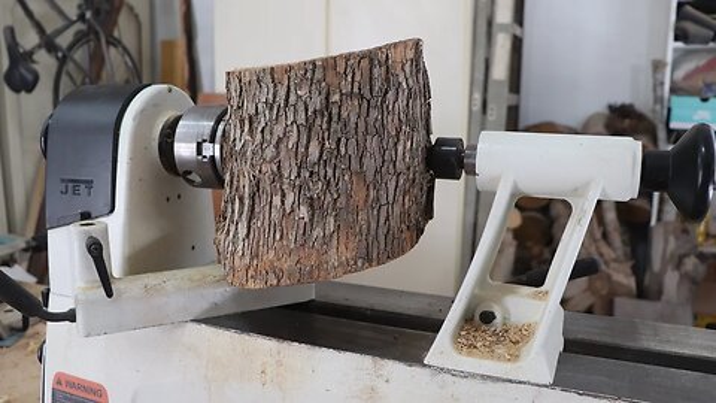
depth from camera for the spot at (146, 191)
I need it in millimetres. Answer in a sentence.
The depth is 1057mm.
What distance separates the wooden log near (325, 167) from the camera in millimetres? Tell me briefly.
Approximately 925mm.
Could you estimate how far the spot at (214, 121) is from the camera in millimetres? Tell me briefly.
About 1009mm from the camera.
Is the separation between the spot at (193, 220) and the camera under 600mm? Reply YES or NO.
NO
How far is the lathe locking lever near (100, 263) away from the wooden log near (325, 167) in millimetres? Tell me briefly.
~250mm
